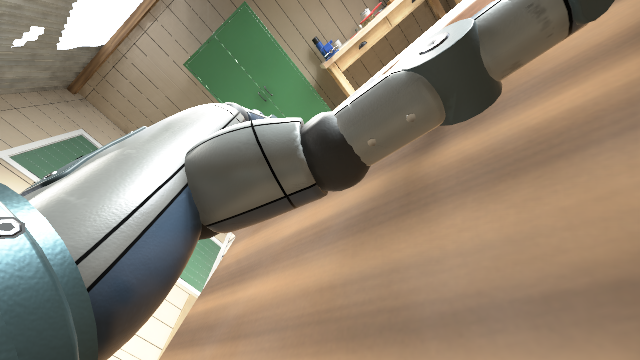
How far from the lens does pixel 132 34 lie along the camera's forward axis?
9.936 ft

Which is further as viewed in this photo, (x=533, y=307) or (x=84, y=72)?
(x=84, y=72)

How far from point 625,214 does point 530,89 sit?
0.251 ft

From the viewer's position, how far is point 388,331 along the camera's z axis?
0.257 ft

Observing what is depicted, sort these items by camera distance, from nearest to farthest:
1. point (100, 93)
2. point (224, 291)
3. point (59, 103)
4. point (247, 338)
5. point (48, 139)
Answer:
1. point (247, 338)
2. point (224, 291)
3. point (48, 139)
4. point (59, 103)
5. point (100, 93)

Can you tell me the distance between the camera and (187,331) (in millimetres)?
167

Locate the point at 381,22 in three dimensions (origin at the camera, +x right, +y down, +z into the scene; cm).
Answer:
(60.9, -156.0, 264.6)

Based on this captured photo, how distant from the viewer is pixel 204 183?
70 millimetres

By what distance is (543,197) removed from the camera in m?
0.077

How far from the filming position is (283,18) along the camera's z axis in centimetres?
306.8

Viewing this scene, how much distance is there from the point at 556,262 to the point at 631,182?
27mm

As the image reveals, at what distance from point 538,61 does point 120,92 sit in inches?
163.25

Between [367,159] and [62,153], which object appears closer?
[367,159]

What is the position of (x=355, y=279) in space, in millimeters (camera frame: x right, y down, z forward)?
(14, 38, 103)

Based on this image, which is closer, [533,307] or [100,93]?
[533,307]

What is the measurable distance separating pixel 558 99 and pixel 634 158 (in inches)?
1.67

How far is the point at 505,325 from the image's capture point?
6.1 cm

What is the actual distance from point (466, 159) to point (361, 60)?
3534 millimetres

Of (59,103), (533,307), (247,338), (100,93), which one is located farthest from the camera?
(100,93)

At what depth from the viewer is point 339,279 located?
0.358ft

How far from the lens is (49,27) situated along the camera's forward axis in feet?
7.312

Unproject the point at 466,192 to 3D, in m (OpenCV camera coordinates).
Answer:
(0.054, 0.005, 0.098)

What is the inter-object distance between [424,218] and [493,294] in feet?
0.125
